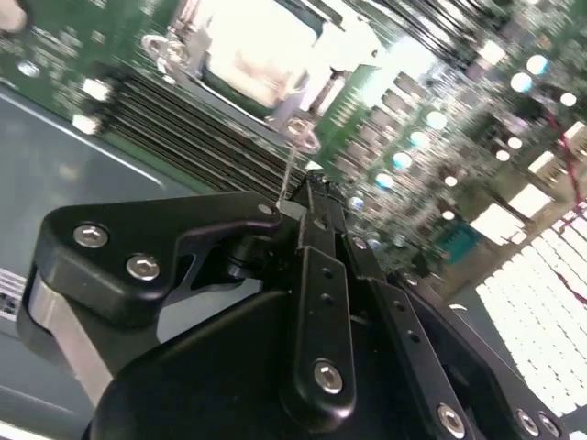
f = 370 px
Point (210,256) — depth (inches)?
approx. 4.2 in

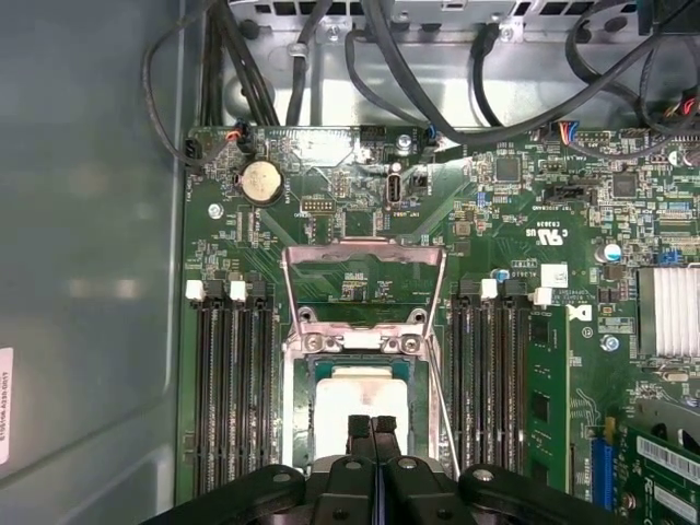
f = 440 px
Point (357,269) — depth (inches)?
approx. 8.4 in

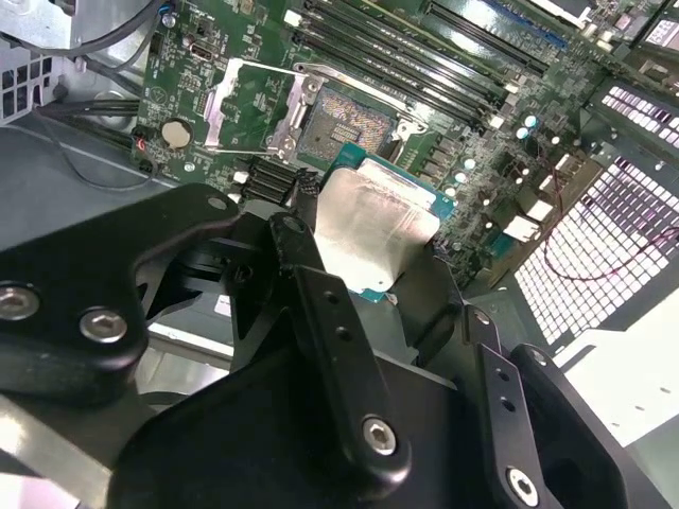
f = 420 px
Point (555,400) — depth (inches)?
approx. 3.9 in

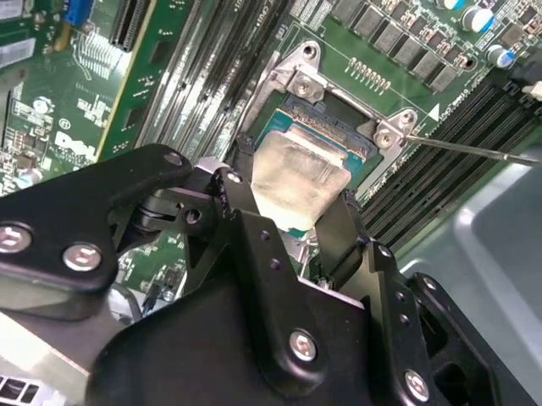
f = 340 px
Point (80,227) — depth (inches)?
approx. 2.6 in

